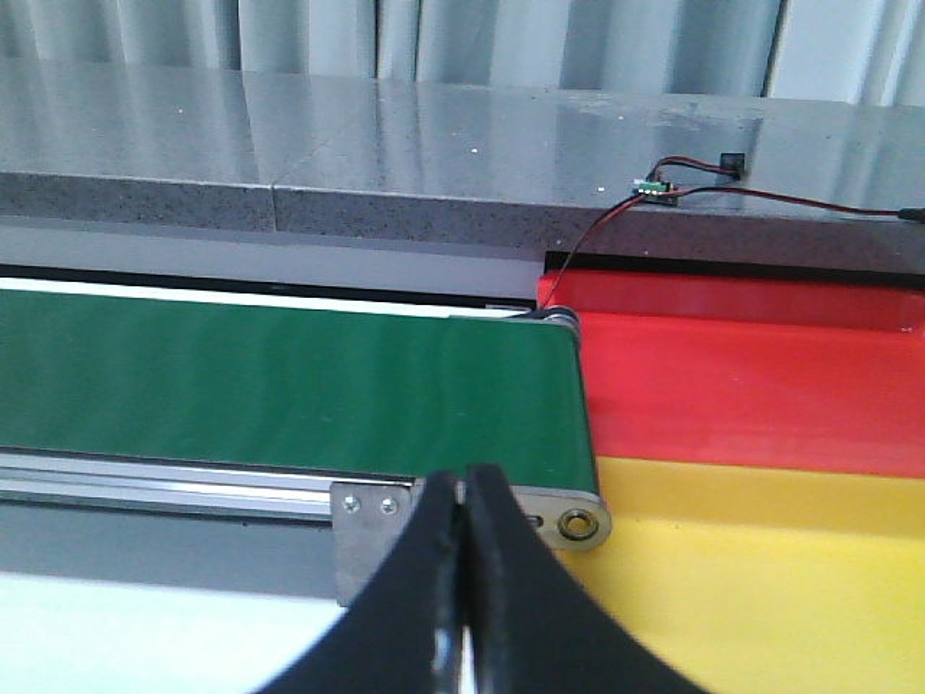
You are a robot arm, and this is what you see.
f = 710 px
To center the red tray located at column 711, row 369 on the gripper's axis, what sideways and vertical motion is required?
right 17.8 cm, down 13.6 cm
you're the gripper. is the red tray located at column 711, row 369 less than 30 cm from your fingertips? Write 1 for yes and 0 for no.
0
